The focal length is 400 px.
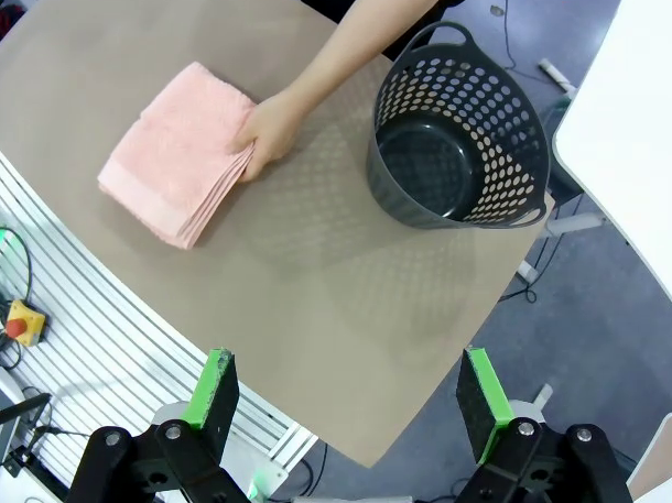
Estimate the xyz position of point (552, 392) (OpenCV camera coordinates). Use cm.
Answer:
(99.5, 64.5, 157.0)

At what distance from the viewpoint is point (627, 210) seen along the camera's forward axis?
28.37 inches

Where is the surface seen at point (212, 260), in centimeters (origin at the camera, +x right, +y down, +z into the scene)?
(-19.7, 1.4, 61.5)

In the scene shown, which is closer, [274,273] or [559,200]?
[274,273]

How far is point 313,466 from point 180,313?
1.205m

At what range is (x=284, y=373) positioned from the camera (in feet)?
2.013

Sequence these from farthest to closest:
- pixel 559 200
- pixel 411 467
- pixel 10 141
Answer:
pixel 411 467
pixel 559 200
pixel 10 141

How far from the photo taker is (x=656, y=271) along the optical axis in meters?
0.721

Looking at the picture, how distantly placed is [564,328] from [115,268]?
1794 millimetres

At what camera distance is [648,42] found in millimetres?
783

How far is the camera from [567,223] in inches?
48.19

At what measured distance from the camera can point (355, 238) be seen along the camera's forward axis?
64.2 cm

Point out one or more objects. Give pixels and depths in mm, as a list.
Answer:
- towel (180, 153): 564 mm

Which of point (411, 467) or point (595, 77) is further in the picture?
point (411, 467)

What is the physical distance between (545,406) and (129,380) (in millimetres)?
1723

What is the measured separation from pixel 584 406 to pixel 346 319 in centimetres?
170.3

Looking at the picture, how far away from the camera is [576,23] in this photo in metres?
1.809

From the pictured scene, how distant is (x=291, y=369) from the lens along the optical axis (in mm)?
615
